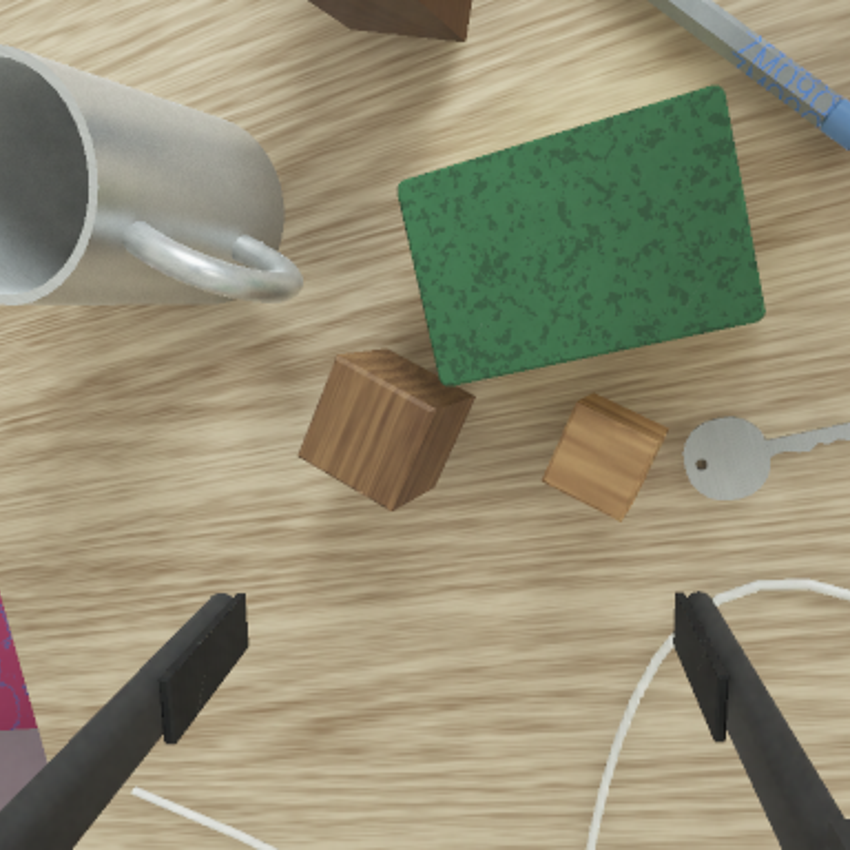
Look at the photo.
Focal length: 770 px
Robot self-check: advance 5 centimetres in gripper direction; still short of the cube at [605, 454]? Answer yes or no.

Yes

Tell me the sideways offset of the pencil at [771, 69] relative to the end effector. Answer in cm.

8.4 centimetres right

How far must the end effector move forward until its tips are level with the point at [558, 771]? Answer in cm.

13.9 centimetres

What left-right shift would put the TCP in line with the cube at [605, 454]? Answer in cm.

3.6 centimetres right

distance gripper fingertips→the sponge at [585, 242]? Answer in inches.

4.9 inches

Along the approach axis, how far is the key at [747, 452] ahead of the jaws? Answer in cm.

12.1 centimetres

